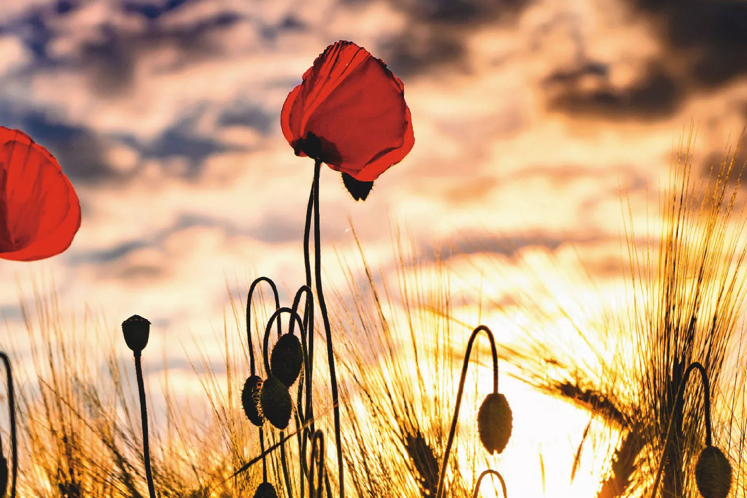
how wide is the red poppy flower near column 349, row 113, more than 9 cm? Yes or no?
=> No
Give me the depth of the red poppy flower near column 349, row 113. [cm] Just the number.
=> 48.0
